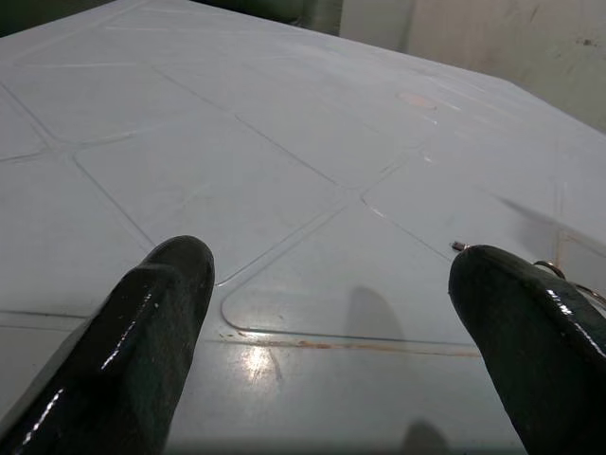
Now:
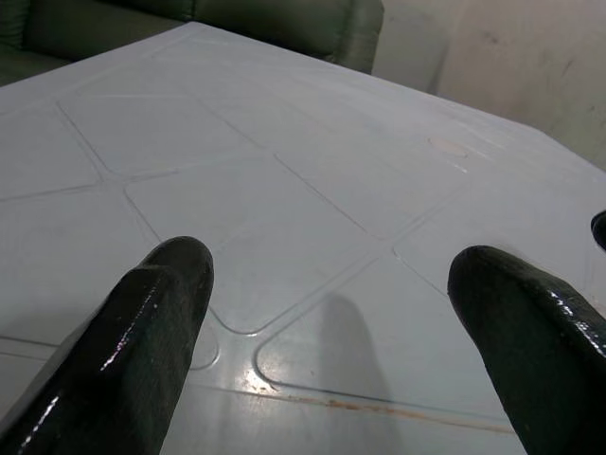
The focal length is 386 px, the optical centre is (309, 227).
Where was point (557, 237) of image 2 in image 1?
[527, 178]
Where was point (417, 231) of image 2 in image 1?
[386, 180]
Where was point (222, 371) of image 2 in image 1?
hidden
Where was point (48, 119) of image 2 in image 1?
out of view
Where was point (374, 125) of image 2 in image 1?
[341, 83]
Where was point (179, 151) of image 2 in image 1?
[134, 116]
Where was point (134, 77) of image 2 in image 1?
[82, 46]
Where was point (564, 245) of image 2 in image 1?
[534, 185]
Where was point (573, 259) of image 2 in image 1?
[542, 197]
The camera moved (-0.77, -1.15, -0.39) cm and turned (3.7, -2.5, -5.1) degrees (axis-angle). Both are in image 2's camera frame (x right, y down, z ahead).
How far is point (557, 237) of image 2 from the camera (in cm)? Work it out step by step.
In image 1: (527, 178)
Lens distortion: small
Without the rotation = (527, 178) rotated by (-3.7, 2.5, 5.1) degrees = (551, 223)
Shift in y = 223 - 237 = -14 px
Pixels from centre = 223 - 227 = -4 px
Depth = (focal length * move down - pixels from centre * move ahead) / shift = (386 * (-1.15) - (-4) * (-0.39)) / (-14) = (-443.9 - 1.56) / (-14) = -445.46 / (-14) = 31.8 cm
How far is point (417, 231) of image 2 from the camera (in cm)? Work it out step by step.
In image 1: (386, 180)
Lens distortion: small
Without the rotation = (386, 180) rotated by (-3.7, 2.5, 5.1) degrees = (406, 213)
Shift in y = 213 - 231 = -18 px
Pixels from centre = 213 - 227 = -14 px
Depth = (focal length * move down - pixels from centre * move ahead) / shift = (386 * (-1.15) - (-14) * (-0.39)) / (-18) = (-443.9 - 5.46) / (-18) = -449.36 / (-18) = 25.0 cm
